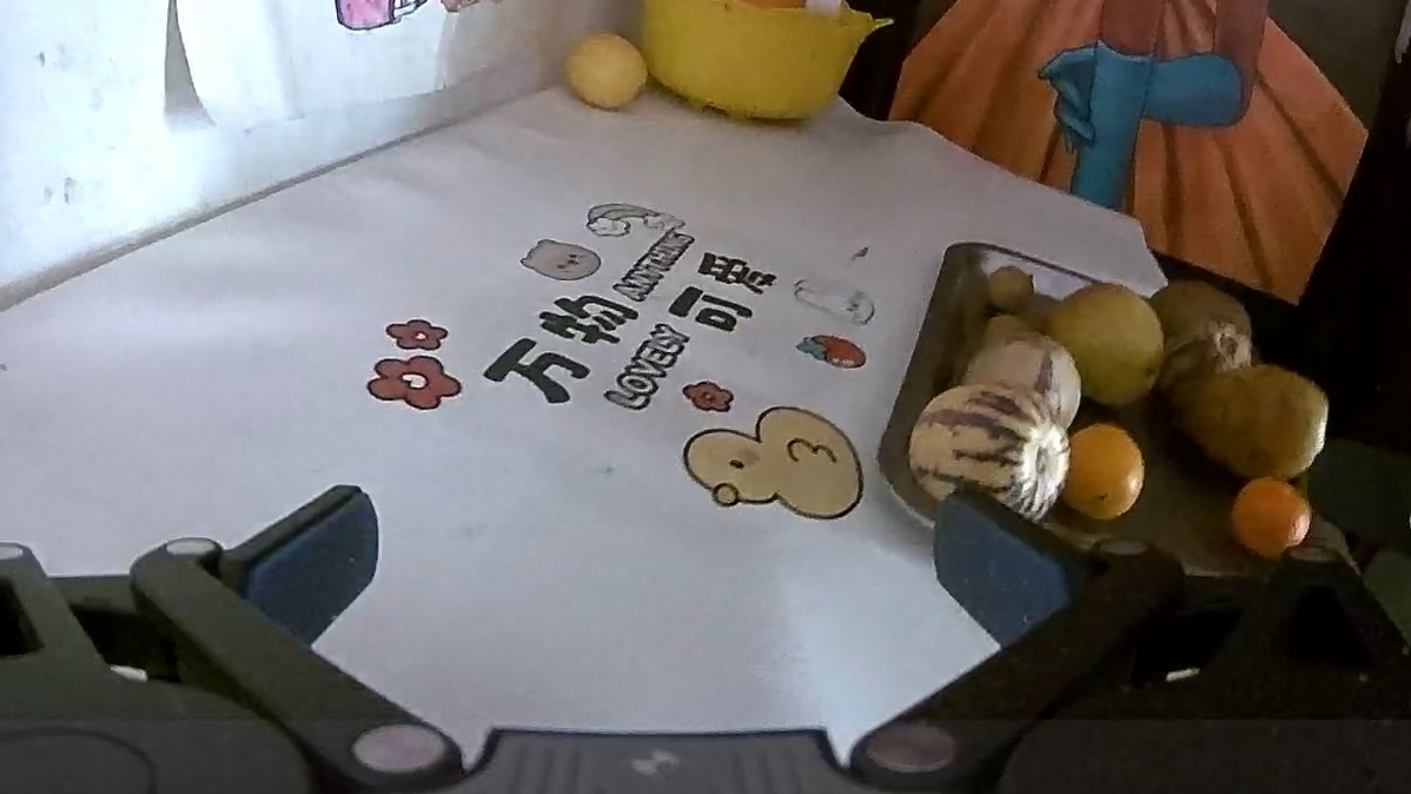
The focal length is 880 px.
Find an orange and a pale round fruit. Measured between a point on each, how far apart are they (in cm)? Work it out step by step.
Orange: at (1103, 457), depth ≈ 27.9 cm
Pale round fruit: at (604, 70), depth ≈ 61.4 cm
Gap in the image plane ≈ 29.1 cm
Depth gap = 61.4 - 27.9 = 33.5 cm
Distance = √(gap in the image plane² + depth gap²) = √(29.1² + 33.5²) = 44.4 cm
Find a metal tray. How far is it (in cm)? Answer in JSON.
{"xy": [1187, 495], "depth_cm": 31.2}
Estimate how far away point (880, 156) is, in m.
0.677
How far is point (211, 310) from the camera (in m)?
0.288
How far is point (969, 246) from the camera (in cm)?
50.3
